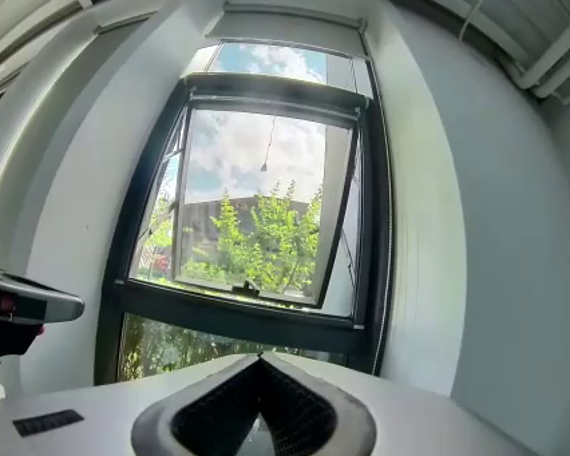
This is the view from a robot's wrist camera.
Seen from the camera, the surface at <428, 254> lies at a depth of 15.8 inches.
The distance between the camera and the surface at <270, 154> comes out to 32.0 inches.
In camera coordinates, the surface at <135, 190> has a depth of 20.0 inches.
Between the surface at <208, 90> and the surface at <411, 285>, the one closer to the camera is the surface at <411, 285>.
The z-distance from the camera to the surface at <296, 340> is 18.9 inches.
